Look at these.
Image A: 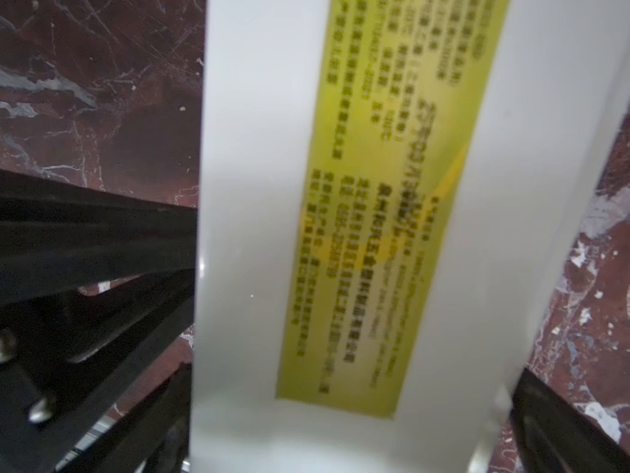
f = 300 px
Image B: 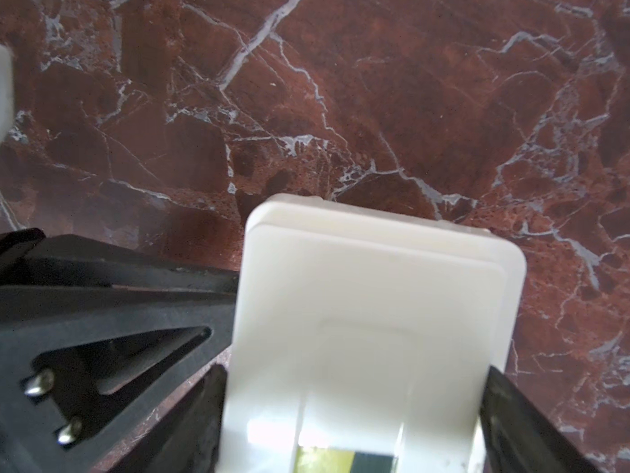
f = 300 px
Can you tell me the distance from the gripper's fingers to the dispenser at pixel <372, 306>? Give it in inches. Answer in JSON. {"value_in": 1.0}
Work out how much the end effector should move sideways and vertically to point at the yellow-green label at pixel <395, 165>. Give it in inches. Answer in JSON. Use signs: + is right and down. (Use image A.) {"right_in": 0.3, "down_in": -2.6}
